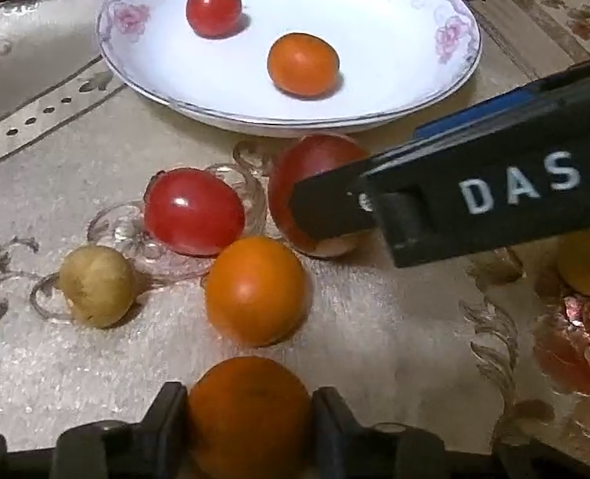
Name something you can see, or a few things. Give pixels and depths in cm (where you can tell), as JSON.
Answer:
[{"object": "dark red tomato", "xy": [322, 157]}, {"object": "small orange", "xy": [303, 63], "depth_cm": 24.3}, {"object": "small brown fruit", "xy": [95, 283], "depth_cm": 17.2}, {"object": "yellowish fruit", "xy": [588, 259], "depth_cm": 20.4}, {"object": "small red tomato", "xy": [212, 8], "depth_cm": 27.5}, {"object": "white flowered plate", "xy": [408, 88]}]

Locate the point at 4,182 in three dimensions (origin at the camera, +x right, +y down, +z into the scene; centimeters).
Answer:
(-12.3, -2.5, 22.5)

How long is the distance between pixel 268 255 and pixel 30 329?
84mm

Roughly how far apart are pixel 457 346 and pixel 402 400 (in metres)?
0.029

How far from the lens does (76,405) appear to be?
165 mm

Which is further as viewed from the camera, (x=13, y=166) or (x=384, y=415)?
(x=13, y=166)

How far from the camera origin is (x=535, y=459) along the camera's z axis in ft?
0.272

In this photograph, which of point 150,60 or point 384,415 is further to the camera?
point 150,60

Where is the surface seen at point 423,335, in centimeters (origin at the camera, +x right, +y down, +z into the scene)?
(4.4, 3.2, 19.1)

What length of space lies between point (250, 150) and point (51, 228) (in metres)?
0.089

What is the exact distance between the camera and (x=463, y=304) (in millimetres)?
201

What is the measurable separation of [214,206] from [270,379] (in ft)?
0.246

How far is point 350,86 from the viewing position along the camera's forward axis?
0.882 feet

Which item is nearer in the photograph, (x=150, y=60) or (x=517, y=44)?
(x=150, y=60)

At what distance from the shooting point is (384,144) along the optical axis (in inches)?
9.94

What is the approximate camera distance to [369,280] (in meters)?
0.205

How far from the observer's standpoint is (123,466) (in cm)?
9.7

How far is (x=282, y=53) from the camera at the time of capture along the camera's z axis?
9.57 inches
